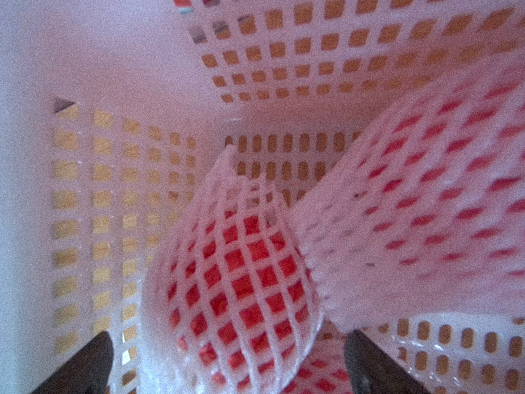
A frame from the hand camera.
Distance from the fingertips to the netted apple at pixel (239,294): 25 mm.
